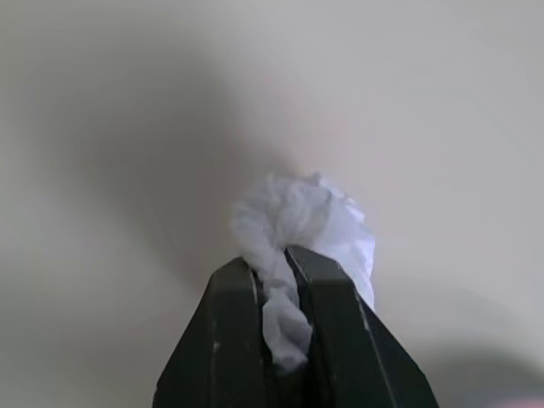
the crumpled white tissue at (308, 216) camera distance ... 11.3 centimeters
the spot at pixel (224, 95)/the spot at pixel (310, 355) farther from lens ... the spot at pixel (224, 95)
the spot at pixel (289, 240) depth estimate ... 10.2 centimeters
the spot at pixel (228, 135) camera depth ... 15.1 centimeters
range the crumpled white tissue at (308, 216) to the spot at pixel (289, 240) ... 1.2 centimeters
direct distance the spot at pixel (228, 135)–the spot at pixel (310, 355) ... 9.6 centimeters
